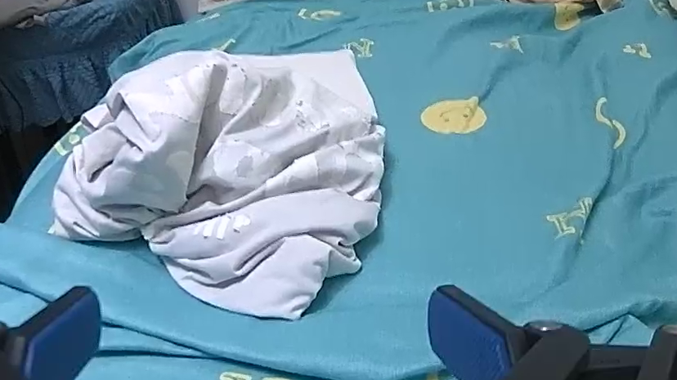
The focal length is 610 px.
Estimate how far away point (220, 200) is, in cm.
43.2
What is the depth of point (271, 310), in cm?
37.1
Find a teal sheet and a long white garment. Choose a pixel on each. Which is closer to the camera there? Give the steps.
Teal sheet: pixel (566, 150), depth: about 51.7 cm
Long white garment: pixel (244, 169), depth: about 42.7 cm
Depths: 42.7 < 51.7
Closer to the camera: long white garment
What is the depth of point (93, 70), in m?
1.15
